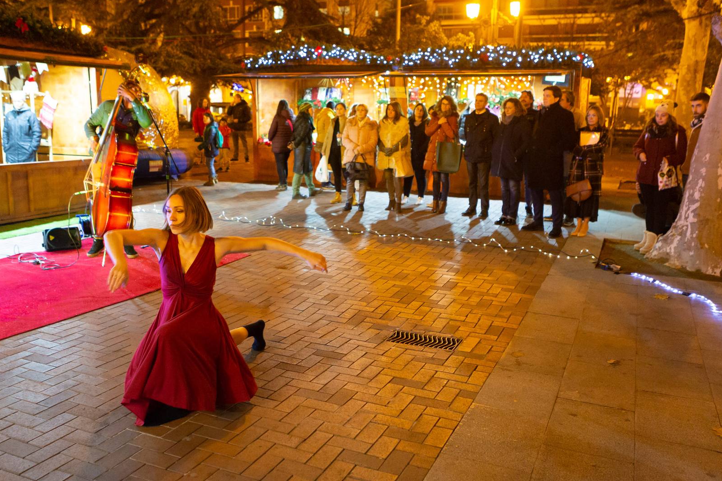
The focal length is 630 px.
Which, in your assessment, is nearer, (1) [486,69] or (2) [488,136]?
(2) [488,136]

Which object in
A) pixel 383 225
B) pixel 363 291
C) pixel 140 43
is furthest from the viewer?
pixel 140 43

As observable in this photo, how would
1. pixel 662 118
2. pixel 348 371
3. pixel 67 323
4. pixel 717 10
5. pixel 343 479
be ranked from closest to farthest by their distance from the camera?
pixel 343 479
pixel 348 371
pixel 67 323
pixel 662 118
pixel 717 10

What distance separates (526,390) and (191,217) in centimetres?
254

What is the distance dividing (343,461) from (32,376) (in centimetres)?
248

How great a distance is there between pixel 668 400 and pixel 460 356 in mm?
1490

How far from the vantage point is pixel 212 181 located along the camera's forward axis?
14.3 metres

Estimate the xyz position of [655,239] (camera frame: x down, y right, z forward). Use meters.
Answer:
(-0.02, 3.86, 8.29)

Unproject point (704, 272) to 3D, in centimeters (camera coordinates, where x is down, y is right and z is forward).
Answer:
(37, 402, 739)

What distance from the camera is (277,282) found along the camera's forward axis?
698cm

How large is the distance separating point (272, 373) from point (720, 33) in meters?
6.29

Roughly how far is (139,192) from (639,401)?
11.2m

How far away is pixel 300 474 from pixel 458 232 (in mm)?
6621

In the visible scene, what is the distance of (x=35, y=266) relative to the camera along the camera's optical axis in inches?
289

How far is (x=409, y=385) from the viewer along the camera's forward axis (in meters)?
4.47

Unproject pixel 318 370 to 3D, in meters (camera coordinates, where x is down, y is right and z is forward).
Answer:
(0.96, -0.31, 4.67)

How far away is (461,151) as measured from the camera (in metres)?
11.2

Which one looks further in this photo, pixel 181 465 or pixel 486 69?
pixel 486 69

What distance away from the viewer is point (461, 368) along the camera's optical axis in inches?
187

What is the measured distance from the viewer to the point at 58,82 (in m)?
11.2

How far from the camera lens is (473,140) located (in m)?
10.1

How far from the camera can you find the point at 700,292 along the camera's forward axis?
6.74 meters

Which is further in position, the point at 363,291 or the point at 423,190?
the point at 423,190
